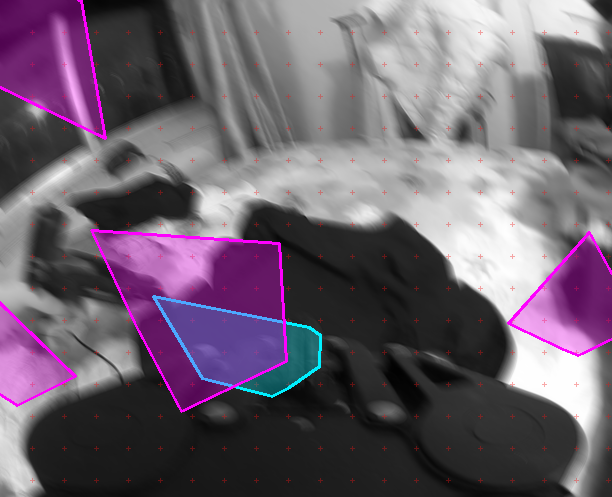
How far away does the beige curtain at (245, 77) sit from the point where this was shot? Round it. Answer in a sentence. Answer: I'd say 117 centimetres.
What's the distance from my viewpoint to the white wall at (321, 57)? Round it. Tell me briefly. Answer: Looks like 132 centimetres.
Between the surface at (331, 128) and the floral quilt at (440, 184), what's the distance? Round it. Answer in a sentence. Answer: The distance is about 127 centimetres.
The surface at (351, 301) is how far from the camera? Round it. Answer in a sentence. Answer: I'd say 32 centimetres.
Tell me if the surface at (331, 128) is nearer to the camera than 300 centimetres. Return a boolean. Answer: True
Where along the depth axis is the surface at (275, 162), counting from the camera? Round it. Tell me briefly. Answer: Somewhere near 92 centimetres.
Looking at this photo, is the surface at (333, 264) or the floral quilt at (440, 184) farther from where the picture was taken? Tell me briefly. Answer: The floral quilt at (440, 184), I'd say.
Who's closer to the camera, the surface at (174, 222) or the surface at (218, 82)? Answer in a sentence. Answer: The surface at (174, 222) is the nearer one.
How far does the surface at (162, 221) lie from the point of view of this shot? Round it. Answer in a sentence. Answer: Its depth is about 59 centimetres.
